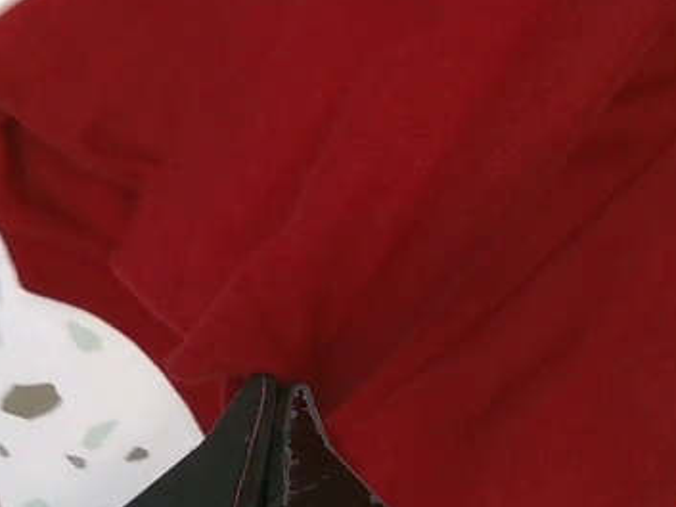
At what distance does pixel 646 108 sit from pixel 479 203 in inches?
2.31

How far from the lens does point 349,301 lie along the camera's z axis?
180mm

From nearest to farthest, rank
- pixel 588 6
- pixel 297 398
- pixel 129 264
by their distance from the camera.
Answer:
pixel 297 398, pixel 588 6, pixel 129 264

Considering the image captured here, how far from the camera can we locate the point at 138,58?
0.674ft

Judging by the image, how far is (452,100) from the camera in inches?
7.38

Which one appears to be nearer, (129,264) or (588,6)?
(588,6)

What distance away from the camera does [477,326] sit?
223mm

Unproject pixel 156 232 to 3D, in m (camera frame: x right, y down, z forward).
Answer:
(-0.051, -0.006, 0.209)

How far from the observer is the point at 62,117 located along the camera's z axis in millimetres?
206

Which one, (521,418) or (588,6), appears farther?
(521,418)

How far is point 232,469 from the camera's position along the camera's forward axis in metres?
0.10

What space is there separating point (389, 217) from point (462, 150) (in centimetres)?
2.5

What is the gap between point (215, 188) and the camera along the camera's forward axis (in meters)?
0.20

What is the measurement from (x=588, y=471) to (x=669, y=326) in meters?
0.05

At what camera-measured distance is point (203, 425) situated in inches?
9.34

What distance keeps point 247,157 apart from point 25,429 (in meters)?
0.13

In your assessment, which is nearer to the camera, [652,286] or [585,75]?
[585,75]

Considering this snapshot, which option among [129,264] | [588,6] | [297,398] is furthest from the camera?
[129,264]

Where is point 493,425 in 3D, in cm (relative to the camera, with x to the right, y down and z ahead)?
(4.8, 5.3, 22.9)

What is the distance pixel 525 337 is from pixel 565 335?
0.039ft

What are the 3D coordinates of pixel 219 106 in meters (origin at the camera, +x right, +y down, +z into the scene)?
(-0.032, -0.040, 0.203)

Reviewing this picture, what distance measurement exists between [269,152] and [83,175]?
6.0cm

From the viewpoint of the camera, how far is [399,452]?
0.23 m
